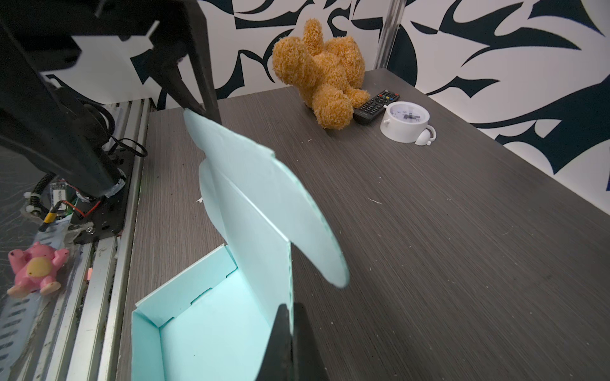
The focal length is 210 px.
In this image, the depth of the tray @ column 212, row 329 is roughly 0.231 metres.
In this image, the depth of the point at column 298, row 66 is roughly 0.402 metres.
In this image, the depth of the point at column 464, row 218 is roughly 0.332 metres.
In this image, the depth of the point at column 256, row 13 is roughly 0.547 metres.
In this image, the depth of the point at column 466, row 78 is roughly 0.518 metres.
